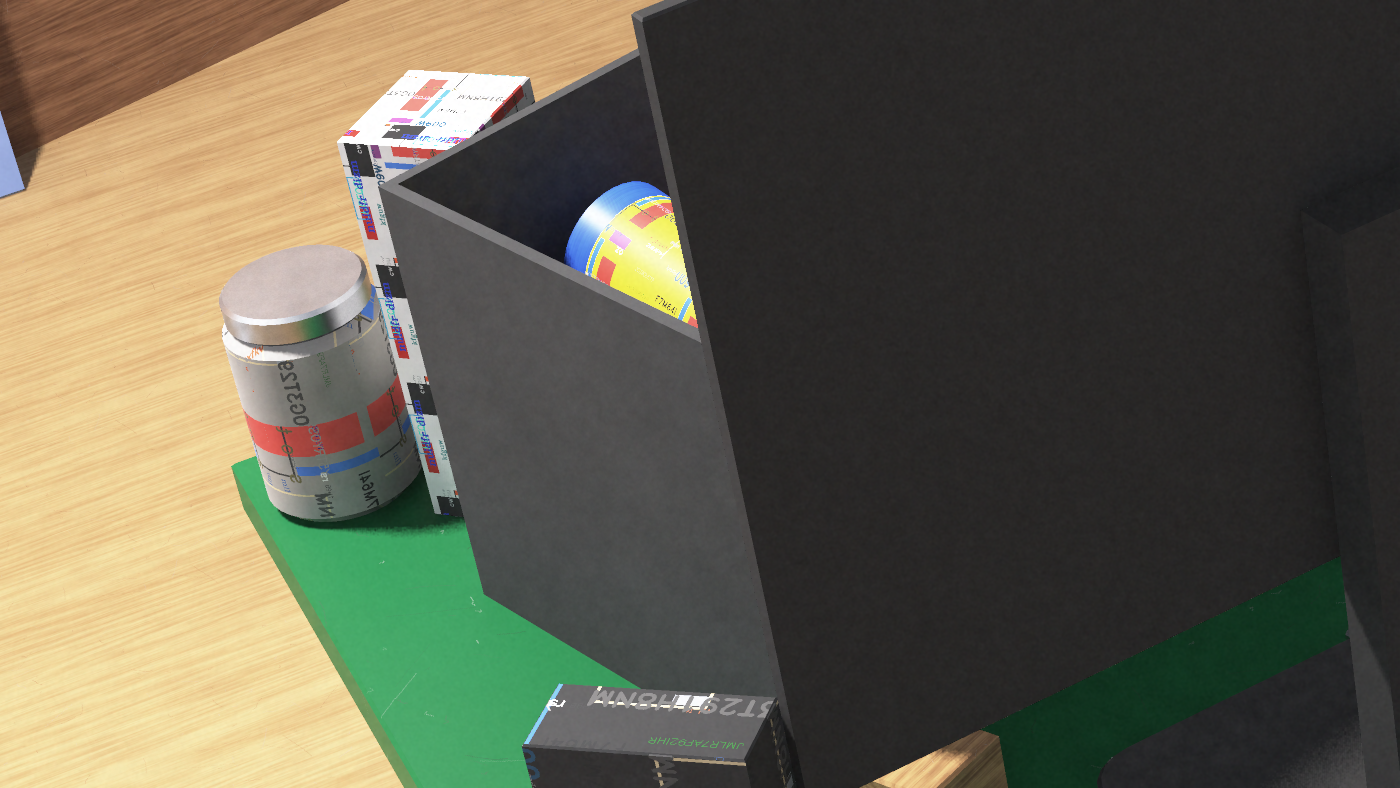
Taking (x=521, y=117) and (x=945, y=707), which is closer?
(x=945, y=707)

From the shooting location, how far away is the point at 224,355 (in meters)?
3.639

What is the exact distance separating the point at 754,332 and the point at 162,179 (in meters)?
2.765

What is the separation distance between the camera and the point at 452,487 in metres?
1.819

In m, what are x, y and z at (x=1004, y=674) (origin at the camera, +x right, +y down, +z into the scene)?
(0.112, 0.104, 1.401)

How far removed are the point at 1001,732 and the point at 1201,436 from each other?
0.252 meters

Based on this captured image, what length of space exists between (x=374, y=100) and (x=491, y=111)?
234.5 centimetres

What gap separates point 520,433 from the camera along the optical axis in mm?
1658

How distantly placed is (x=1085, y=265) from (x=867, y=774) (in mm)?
205

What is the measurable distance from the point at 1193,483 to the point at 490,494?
0.413 meters

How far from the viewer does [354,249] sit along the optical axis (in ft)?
12.376

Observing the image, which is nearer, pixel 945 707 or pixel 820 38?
pixel 820 38

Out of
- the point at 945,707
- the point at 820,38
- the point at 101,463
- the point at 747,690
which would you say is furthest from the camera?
the point at 101,463

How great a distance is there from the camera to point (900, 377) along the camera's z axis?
1322 mm

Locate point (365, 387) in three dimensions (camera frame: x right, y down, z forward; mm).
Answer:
(-160, -3, 1812)

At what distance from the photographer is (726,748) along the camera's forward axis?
4.434 feet

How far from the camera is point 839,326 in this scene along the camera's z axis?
4.268 ft

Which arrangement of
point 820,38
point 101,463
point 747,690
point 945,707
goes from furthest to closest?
point 101,463 > point 747,690 > point 945,707 > point 820,38

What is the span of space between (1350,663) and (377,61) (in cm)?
265.7

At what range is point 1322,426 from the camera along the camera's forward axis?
1.425m

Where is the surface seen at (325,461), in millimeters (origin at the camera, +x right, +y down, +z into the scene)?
(-180, 32, 1821)

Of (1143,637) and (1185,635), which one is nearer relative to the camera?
(1143,637)

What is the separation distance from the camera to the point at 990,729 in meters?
1.611
